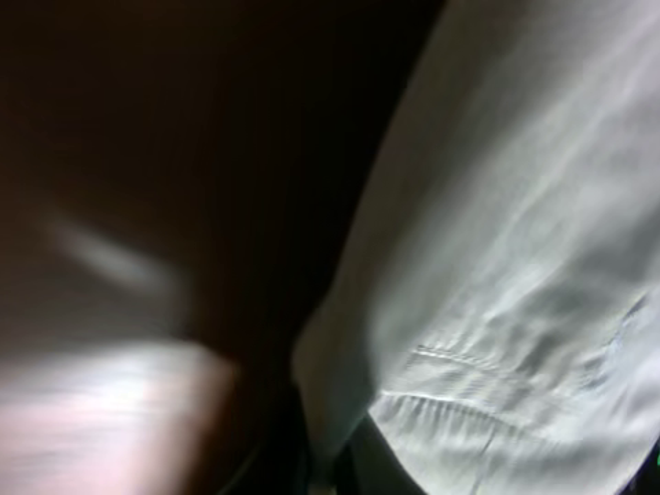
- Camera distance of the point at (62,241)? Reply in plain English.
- The camera is separated from the point at (62,241) by 6.6 centimeters.
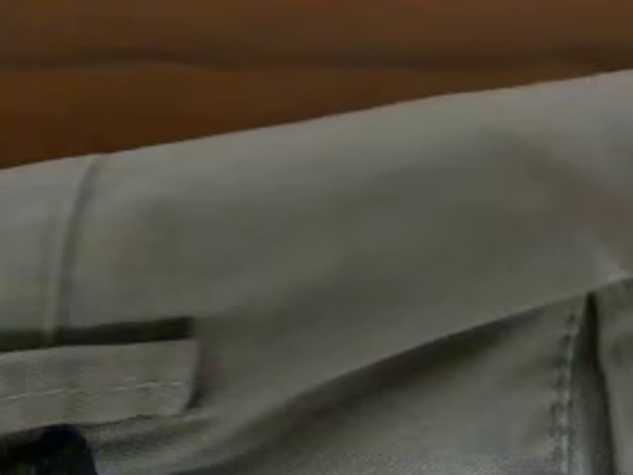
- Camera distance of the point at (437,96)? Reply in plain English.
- The camera is separated from the point at (437,96) by 11.6 centimeters.
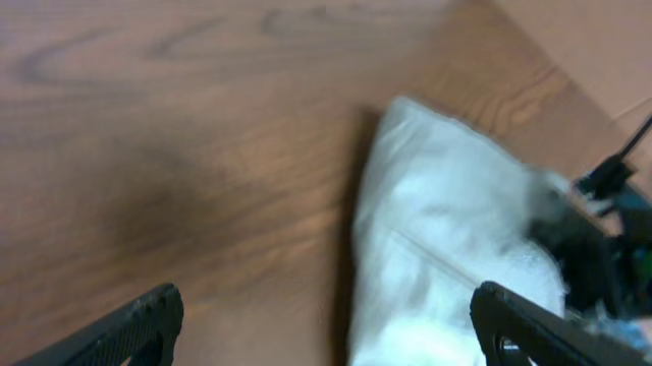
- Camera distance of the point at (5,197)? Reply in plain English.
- The camera is separated from the point at (5,197) by 22.6 centimeters.
